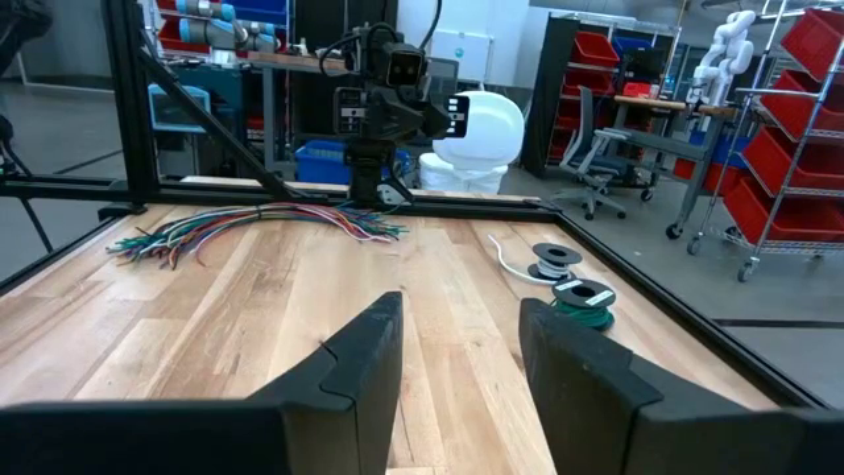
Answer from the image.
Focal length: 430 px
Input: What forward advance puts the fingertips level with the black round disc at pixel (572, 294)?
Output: Approximately 12.5 inches.
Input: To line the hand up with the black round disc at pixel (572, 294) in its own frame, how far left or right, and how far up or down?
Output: Go 5.9 inches to the right and 6.4 inches down.
